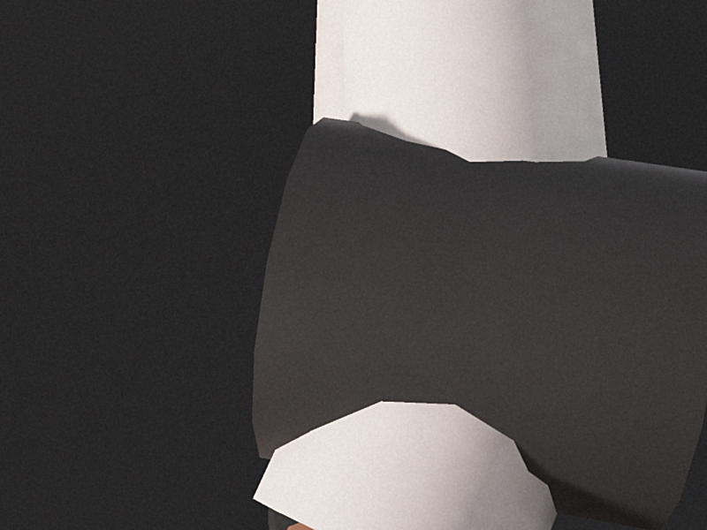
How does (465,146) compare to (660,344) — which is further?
(465,146)

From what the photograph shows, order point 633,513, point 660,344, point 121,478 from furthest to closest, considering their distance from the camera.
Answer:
1. point 121,478
2. point 633,513
3. point 660,344

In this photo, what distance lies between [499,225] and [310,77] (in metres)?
0.98

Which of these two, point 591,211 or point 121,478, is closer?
point 591,211

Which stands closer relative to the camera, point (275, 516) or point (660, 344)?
point (660, 344)

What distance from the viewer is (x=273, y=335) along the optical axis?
255mm

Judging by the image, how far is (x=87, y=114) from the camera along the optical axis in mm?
1144

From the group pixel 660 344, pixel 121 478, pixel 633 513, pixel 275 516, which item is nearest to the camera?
pixel 660 344

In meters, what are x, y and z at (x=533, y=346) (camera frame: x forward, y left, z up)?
(0.246, -0.042, -0.019)

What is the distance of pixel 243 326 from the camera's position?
0.92 m

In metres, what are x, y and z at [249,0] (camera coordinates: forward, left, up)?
(1.328, 0.130, 0.331)

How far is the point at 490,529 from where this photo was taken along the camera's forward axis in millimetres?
252

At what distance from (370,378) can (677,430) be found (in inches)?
2.83

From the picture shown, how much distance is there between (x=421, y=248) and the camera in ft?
0.83

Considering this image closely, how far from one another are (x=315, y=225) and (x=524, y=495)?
3.26 inches

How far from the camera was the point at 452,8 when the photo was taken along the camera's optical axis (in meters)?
0.28

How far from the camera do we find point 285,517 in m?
0.74

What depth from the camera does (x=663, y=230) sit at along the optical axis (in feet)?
0.82

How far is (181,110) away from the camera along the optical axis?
115.3 centimetres

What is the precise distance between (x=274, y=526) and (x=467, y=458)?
0.51m

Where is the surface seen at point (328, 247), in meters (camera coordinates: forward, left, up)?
(0.254, 0.006, 0.004)

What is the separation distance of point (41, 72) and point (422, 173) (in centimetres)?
102.3

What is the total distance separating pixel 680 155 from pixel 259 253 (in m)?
0.47
